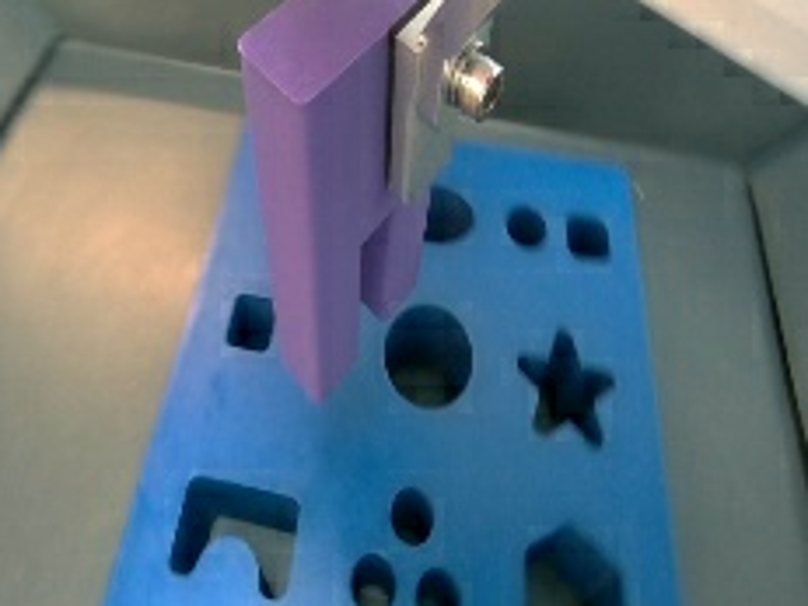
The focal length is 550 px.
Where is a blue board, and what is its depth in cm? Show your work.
Location: (480, 506)
Opposite edges: (162, 416), (655, 416)
Size in the image = 655 - 162 = 493 px
Real size ≈ 23.0 cm
Depth = focal length * real size / size in the image = 550 * 23.0 / 493 = 25.7 cm
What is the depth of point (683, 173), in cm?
38.2
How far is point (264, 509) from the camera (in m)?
0.26
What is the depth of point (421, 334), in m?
0.29
